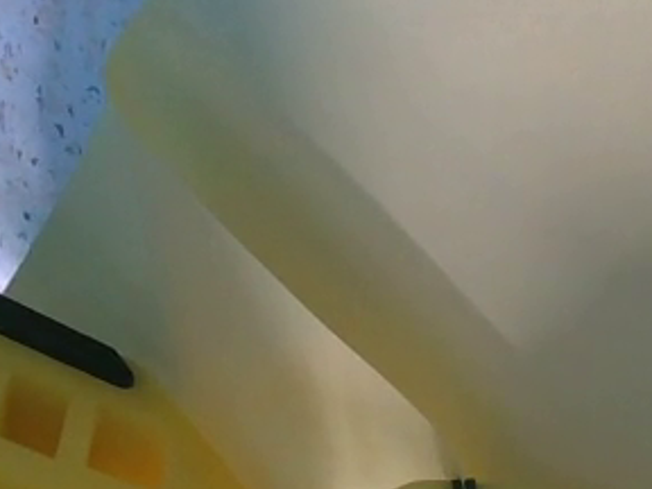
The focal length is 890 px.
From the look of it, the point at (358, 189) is 105 millimeters from the camera.
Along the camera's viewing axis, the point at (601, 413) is 87 millimeters out.
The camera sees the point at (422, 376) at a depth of 103 millimeters.
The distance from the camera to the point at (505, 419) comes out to 96 millimeters.
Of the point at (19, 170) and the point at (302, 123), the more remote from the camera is the point at (19, 170).
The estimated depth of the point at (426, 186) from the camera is 98 millimeters.
